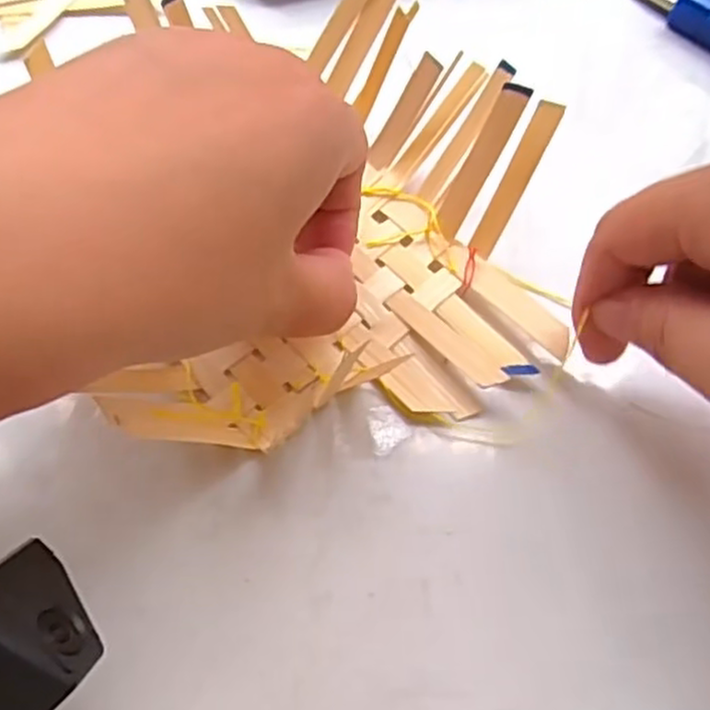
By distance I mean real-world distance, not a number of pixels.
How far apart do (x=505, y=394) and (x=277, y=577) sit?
0.284 ft

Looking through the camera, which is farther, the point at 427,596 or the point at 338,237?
the point at 338,237

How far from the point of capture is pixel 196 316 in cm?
14.2

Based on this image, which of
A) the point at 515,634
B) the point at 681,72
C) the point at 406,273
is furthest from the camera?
the point at 681,72

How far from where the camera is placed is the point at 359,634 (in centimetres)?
19.2

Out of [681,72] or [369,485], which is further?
[681,72]

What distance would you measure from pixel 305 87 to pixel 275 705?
0.148 metres

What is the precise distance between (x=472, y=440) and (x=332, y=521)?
0.160 feet

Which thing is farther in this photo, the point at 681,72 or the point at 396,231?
the point at 681,72

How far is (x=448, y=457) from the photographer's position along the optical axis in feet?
0.715

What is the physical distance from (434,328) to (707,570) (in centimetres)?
10.2

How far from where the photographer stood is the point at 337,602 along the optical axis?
19.6cm

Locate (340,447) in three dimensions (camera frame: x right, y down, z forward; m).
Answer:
(-0.005, 0.027, 0.215)

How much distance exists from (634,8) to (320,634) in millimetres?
283

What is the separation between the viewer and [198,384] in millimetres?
218

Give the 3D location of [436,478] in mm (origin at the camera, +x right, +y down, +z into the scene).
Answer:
(23, 36, 214)

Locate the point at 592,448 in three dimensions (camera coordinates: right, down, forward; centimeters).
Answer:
(7.0, 2.8, 22.3)

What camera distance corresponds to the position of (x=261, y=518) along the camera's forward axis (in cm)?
20.4

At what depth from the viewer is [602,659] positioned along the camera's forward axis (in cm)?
19.9

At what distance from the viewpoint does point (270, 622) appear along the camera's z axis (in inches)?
7.56

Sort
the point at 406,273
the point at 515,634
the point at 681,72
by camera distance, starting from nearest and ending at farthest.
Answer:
the point at 515,634 → the point at 406,273 → the point at 681,72

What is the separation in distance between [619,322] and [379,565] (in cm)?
9.2

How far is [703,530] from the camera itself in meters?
0.217
